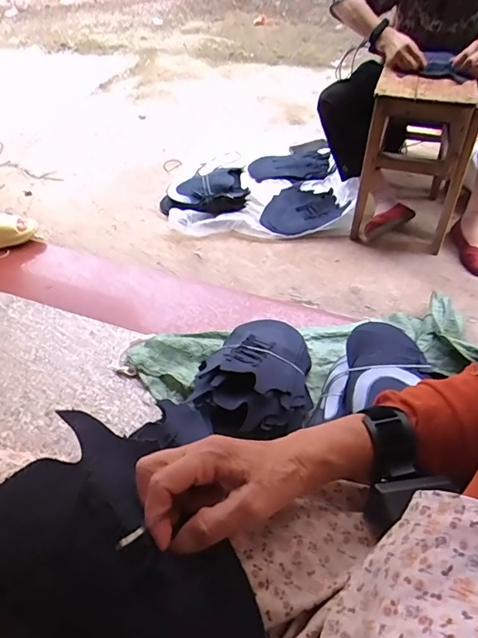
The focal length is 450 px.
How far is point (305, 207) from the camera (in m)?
1.479
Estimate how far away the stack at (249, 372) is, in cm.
93.9
